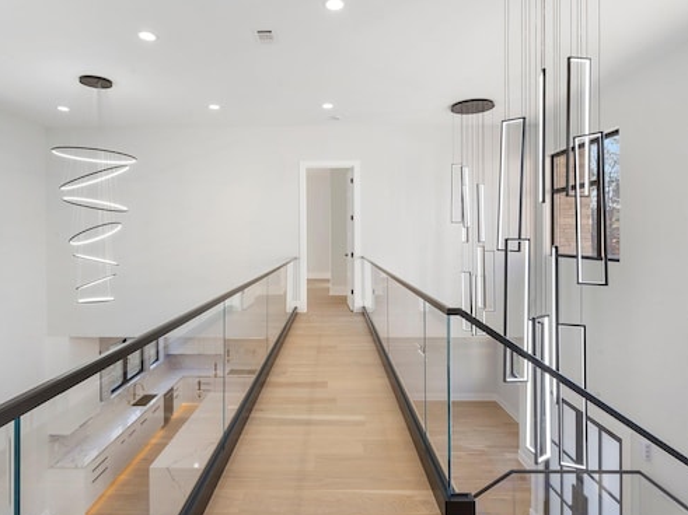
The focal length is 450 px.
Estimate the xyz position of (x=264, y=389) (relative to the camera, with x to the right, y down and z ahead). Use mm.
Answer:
(-775, 1276, 4368)

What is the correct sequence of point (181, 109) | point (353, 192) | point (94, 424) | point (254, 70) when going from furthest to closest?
point (353, 192) > point (181, 109) > point (254, 70) > point (94, 424)

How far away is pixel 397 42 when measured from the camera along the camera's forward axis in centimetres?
448

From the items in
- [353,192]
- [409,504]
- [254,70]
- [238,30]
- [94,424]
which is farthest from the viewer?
[353,192]

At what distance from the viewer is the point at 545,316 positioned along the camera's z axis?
3.65m

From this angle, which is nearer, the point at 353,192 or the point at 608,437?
the point at 608,437

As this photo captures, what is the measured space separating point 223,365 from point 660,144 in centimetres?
503

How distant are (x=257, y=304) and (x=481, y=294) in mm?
4479

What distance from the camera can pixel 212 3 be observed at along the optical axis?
3681mm

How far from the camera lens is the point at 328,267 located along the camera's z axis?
12623 millimetres

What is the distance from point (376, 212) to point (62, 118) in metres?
5.37

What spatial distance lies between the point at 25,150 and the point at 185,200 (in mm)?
2624

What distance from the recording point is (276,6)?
12.3ft

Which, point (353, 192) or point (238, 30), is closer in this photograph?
point (238, 30)

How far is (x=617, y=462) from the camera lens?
19.6ft

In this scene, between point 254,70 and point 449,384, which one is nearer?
point 449,384

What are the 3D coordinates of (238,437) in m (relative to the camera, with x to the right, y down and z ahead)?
(-0.79, 1.35, 3.39)

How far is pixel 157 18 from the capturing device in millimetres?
3917

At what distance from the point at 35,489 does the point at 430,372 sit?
236cm

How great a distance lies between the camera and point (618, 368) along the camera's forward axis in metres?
5.72

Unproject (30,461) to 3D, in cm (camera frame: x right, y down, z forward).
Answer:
(-85, 55, 120)

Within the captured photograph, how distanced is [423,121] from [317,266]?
6.06 m

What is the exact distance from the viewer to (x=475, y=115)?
7367 millimetres
